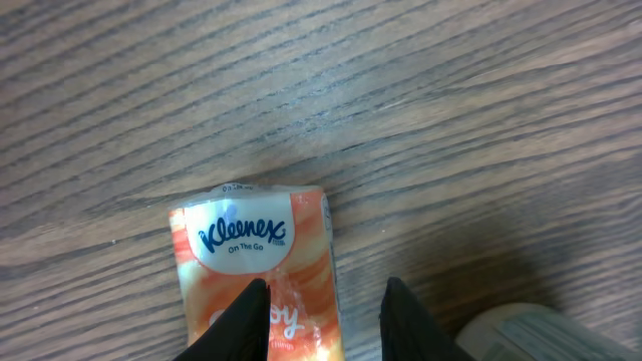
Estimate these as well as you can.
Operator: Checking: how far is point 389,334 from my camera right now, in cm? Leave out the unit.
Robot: 8.3
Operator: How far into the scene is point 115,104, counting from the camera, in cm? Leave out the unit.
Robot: 12.6
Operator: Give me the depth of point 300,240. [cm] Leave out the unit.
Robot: 10.7
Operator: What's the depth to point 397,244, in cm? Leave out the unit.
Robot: 13.6
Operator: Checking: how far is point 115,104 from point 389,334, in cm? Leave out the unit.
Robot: 12.7
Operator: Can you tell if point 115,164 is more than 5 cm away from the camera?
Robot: Yes
